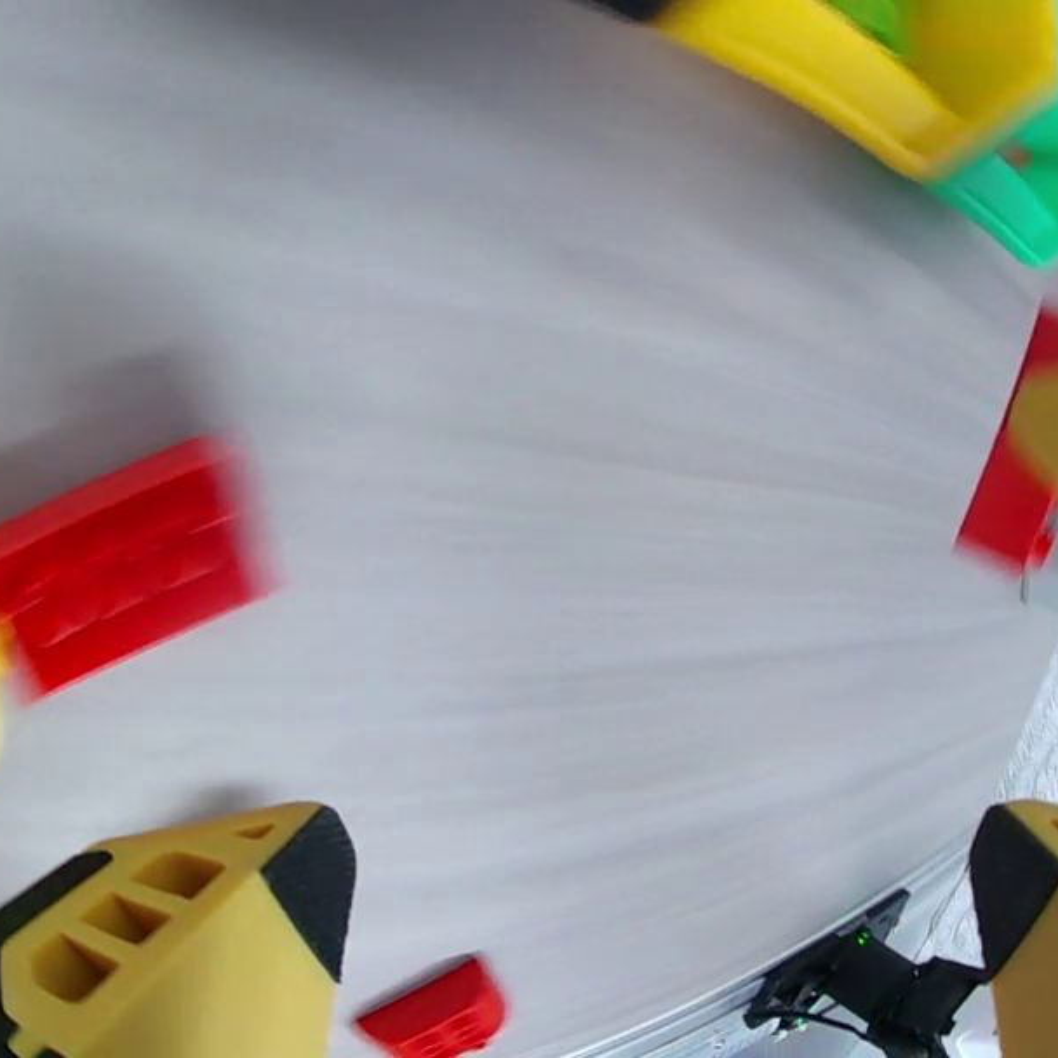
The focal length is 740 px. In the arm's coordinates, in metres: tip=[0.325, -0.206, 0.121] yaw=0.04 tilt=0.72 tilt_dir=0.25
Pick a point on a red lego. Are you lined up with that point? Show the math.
Red lego: at (129, 559)
Going straight down, the gripper lands at: (355, 595)
Error right in the image ≈ -0.053 m
Error up in the image ≈ 0.030 m
Image right, in the arm's axes = (cos(yaw), sin(yaw)) = (cos(0.04), sin(0.04)) = (0.999, 0.040)
Image up, in the arm's axes = (-sin(yaw), cos(yaw)) = (-0.040, 0.999)
Move = error right × image right + error up × image up = -0.053 × (0.999, 0.040) + 0.030 × (-0.040, 0.999) = (-0.054, 0.028) m
Goal = tip + move = (0.325, -0.206) + (-0.054, 0.028) = (0.271, -0.178) m
Distance to move = √((-0.054)² + 0.028²) = 0.061 m
Lined up (within 0.02 m)? 0.061 ≥ 0.02, so no
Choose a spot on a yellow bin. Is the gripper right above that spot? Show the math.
Yellow bin: at (980, 63)
Going straight down, the gripper lands at: (355, 595)
Error right in the image ≈ 0.185 m
Error up in the image ≈ 0.155 m
Image right, in the arm's axes = (cos(yaw), sin(yaw)) = (cos(0.04), sin(0.04)) = (0.999, 0.040)
Image up, in the arm's axes = (-sin(yaw), cos(yaw)) = (-0.040, 0.999)
Move = error right × image right + error up × image up = 0.185 × (0.999, 0.040) + 0.155 × (-0.040, 0.999) = (0.179, 0.162) m
Goal = tip + move = (0.325, -0.206) + (0.179, 0.162) = (0.504, -0.044) m
Distance to move = √(0.179² + 0.162²) = 0.241 m
Lined up (within 0.02 m)? 0.241 ≥ 0.02, so no
